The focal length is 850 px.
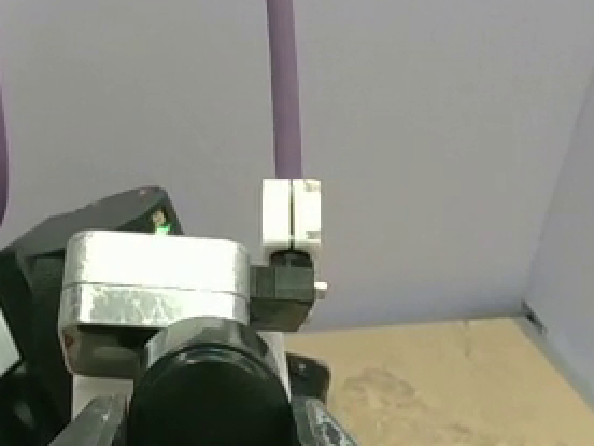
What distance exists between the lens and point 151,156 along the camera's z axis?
0.80m

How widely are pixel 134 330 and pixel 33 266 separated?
0.323 ft

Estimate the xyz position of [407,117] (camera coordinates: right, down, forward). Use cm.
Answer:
(10.7, -10.2, 86.1)

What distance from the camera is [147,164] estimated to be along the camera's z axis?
0.80 meters

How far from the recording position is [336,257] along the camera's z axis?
91.3cm

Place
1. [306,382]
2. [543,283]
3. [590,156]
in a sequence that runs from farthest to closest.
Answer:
[543,283] → [590,156] → [306,382]

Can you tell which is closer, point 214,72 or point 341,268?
point 214,72

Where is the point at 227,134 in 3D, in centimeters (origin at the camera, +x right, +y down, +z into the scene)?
(-6.7, -8.2, 81.1)

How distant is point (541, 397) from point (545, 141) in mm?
270

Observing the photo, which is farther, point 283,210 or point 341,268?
point 341,268

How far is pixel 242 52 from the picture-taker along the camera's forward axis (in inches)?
30.71

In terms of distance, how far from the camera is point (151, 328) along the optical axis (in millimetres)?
180

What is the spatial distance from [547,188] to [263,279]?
81.4 centimetres

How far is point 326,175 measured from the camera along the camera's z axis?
864 mm

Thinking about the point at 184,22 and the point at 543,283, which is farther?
the point at 543,283

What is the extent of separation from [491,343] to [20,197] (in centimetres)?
50.7

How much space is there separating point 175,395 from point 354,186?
76.2cm

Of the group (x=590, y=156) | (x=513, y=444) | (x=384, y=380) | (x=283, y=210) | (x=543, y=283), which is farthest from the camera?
(x=543, y=283)

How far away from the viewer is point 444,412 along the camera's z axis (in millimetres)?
799

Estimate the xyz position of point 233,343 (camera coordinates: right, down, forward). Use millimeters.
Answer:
(-10, 18, 128)

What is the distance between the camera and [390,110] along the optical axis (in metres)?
0.85

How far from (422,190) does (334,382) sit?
22.7 centimetres

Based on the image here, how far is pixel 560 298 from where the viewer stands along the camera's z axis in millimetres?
946
